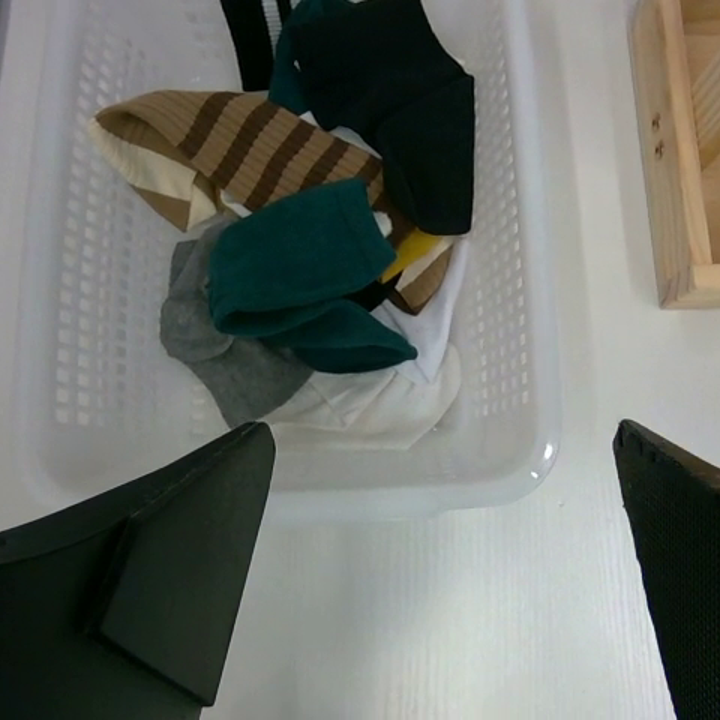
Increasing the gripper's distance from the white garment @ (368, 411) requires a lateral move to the right.
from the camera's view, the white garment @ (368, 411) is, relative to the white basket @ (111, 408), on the right.
